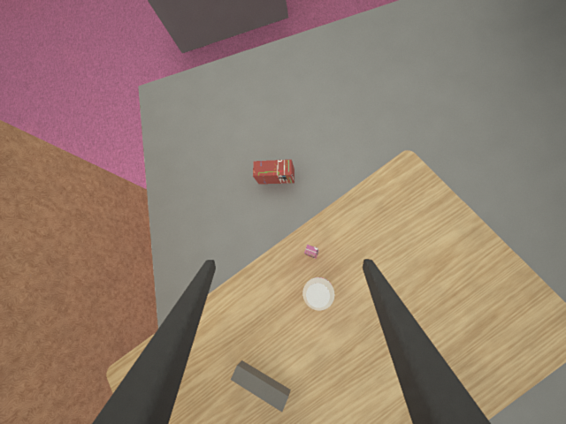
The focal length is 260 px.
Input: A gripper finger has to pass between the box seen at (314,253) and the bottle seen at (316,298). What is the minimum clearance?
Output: 0.029 m
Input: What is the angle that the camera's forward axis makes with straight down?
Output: 16°
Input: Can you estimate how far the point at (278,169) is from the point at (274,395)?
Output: 0.343 m
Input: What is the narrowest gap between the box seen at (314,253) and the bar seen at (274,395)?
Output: 0.194 m
